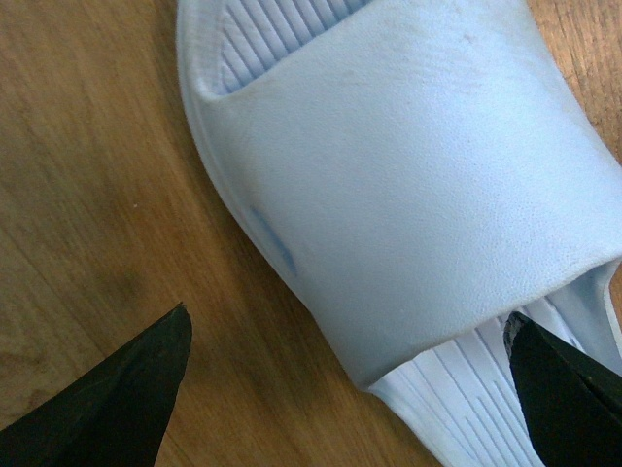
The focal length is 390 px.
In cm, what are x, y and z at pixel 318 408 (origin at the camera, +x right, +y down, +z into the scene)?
(0.3, 6.7, 15.4)

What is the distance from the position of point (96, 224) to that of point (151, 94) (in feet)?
0.155

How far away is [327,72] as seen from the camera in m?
0.081

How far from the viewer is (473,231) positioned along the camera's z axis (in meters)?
0.078

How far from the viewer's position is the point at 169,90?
0.389 ft

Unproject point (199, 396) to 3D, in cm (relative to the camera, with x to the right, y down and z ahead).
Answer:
(-4.3, 6.2, 15.1)

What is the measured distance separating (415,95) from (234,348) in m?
0.109

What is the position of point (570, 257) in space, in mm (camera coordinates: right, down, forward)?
(52, 4, 77)

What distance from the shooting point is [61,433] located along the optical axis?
6.0 centimetres

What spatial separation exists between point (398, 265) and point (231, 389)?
10.1cm

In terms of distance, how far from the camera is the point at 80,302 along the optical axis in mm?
138

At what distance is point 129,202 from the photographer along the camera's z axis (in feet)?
0.423

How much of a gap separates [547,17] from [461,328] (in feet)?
0.348

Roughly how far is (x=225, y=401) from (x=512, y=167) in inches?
5.16

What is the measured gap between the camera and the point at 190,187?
5.04 inches

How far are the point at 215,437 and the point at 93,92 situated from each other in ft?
0.440

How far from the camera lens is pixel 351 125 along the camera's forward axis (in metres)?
0.081

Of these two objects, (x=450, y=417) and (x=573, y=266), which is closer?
(x=573, y=266)

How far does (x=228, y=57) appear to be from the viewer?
3.81 inches

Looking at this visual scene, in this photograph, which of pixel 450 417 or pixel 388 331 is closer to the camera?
pixel 388 331

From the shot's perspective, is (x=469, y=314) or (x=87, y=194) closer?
(x=469, y=314)
